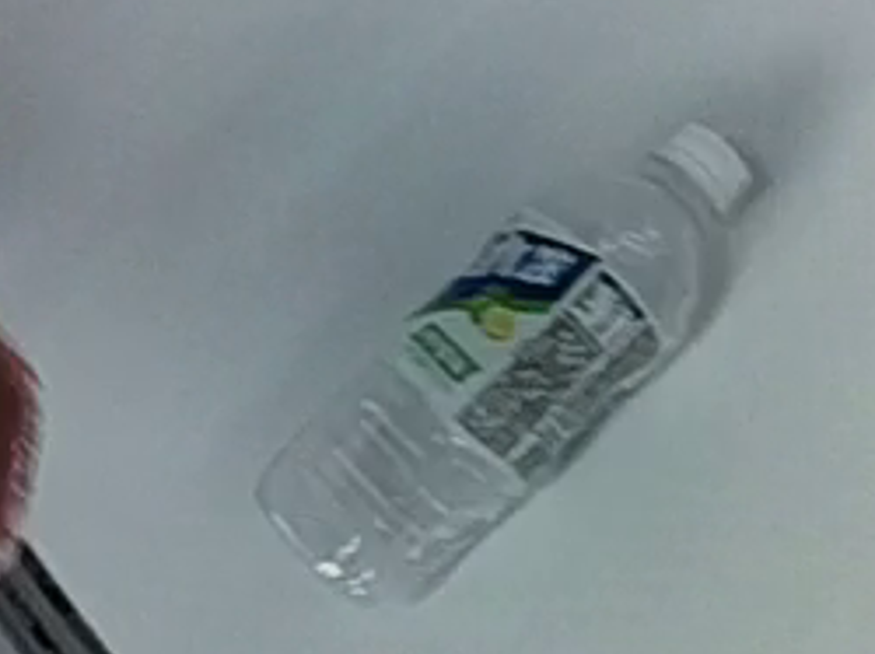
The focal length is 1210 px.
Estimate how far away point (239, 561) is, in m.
0.45
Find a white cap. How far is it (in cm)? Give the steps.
Location: (694, 148)
Endpoints: (677, 134), (746, 199)
Size in the image = sqrt((746 - 677)**2 + (199 - 134)**2) = 95 px
Actual size ~ 3.3 cm
Distance from the camera = focal length * actual size / size in the image = 1210 * 3.3 / 95 = 42.0 cm
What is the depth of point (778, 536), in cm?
39.5
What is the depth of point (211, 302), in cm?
49.6
